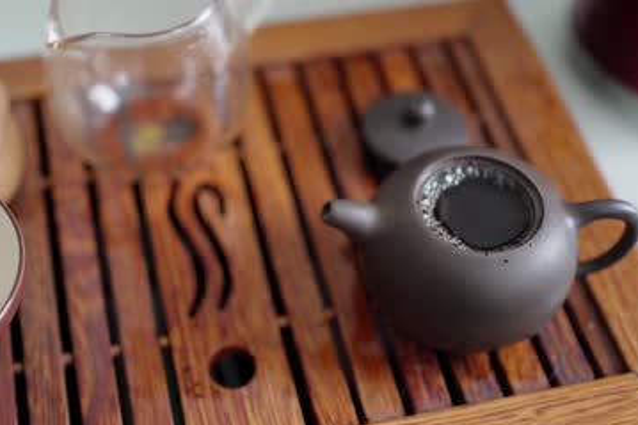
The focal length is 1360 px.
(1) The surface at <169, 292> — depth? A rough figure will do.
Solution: Maybe 26 in.
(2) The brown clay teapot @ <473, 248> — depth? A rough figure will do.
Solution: Maybe 24 in.
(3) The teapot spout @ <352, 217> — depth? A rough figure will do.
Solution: Maybe 24 in.
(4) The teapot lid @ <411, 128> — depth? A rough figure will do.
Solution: Maybe 28 in.
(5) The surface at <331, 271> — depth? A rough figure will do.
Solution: Maybe 26 in.
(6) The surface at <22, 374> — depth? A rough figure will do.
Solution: Maybe 25 in.
